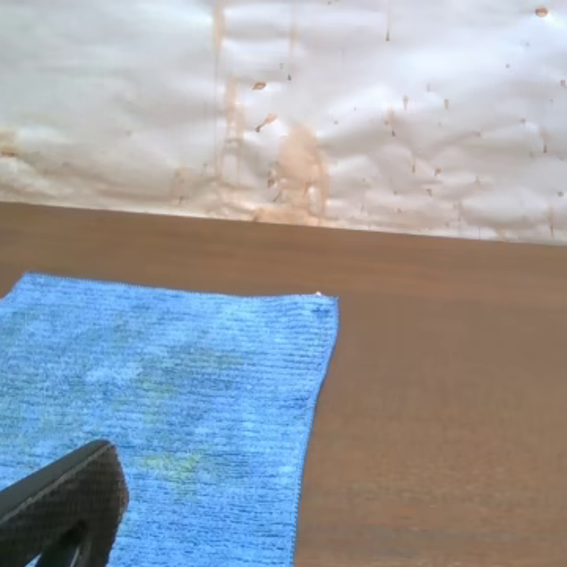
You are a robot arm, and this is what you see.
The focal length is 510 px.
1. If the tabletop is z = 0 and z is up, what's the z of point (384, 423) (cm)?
0.0 centimetres
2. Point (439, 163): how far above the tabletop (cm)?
8.6 centimetres
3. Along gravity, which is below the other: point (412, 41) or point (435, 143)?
point (435, 143)
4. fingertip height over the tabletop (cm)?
17.3 centimetres
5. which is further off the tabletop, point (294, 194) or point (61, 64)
point (61, 64)
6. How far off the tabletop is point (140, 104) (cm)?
12.8 centimetres
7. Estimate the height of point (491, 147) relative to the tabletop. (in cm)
10.8 centimetres
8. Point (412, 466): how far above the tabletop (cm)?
0.0 centimetres
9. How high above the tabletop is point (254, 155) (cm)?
7.9 centimetres
